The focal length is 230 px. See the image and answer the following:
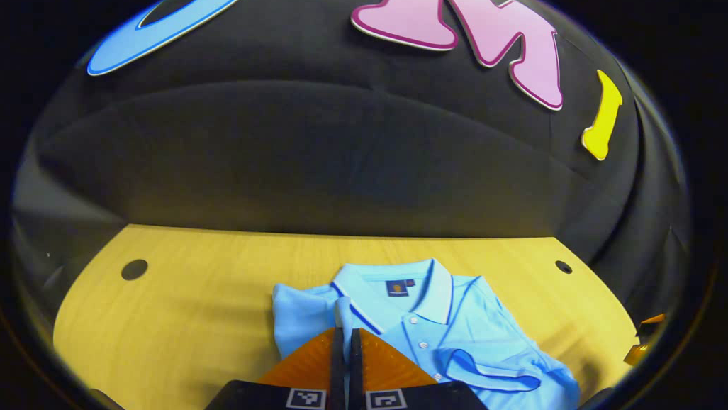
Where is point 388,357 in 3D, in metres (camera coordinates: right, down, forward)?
(0.014, 0.086, 0.089)

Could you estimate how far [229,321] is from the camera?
19.3 cm

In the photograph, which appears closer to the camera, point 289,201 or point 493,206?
point 289,201

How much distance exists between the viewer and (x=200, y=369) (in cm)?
12.2

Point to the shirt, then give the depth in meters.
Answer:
[463, 322], 0.224 meters

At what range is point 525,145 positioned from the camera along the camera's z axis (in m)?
0.275

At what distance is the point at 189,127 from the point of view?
189 mm

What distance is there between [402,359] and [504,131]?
12.62 inches

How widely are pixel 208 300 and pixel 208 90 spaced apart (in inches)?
11.14

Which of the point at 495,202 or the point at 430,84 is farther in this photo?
the point at 495,202

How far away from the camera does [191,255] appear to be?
0.276 m

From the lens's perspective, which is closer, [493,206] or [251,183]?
[251,183]

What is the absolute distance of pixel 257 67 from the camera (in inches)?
6.69

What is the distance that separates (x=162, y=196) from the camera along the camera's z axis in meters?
0.242

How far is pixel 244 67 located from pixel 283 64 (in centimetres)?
4.1

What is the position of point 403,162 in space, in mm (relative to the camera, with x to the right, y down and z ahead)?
(50, -60, 276)

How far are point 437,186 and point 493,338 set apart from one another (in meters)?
0.237

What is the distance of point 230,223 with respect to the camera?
0.304 metres
